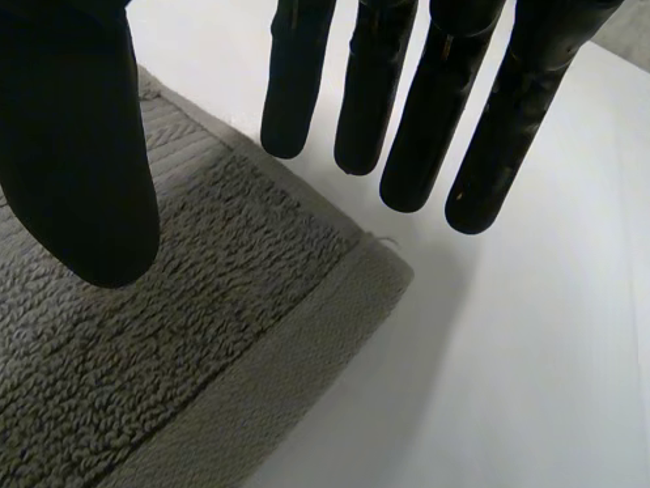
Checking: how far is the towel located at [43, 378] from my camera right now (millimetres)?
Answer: 108 millimetres
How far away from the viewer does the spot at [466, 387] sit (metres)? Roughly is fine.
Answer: 0.15 metres
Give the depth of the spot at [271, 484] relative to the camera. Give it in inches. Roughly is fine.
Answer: 4 inches
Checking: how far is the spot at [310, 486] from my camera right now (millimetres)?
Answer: 110 millimetres
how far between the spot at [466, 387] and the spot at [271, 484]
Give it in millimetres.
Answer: 66 millimetres
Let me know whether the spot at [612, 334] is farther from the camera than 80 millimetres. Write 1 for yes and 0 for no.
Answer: 1
